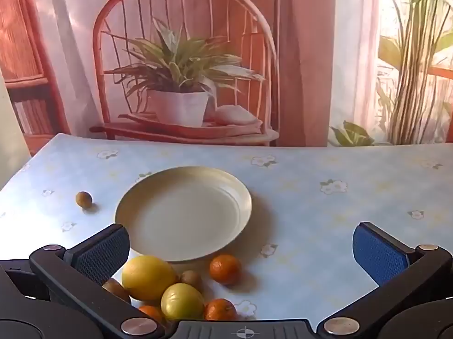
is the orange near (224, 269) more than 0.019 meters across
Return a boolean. True
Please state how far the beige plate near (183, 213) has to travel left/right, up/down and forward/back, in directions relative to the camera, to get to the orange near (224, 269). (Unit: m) Right by 0.07 meters; down by 0.04 meters; back by 0.12 meters.
